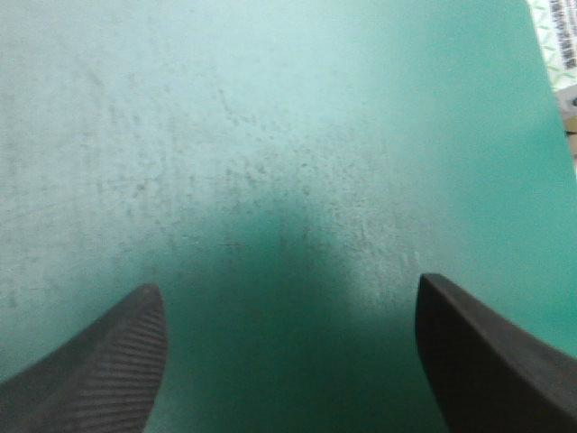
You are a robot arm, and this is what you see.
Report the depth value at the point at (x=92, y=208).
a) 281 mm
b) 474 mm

a) 281 mm

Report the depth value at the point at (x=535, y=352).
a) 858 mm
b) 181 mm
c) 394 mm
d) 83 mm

d) 83 mm

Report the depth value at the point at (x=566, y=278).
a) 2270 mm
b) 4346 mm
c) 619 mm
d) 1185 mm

c) 619 mm

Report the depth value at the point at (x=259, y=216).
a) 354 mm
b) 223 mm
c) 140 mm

a) 354 mm

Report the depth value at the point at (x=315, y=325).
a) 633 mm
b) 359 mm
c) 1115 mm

b) 359 mm

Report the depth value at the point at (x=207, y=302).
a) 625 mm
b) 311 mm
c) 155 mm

b) 311 mm

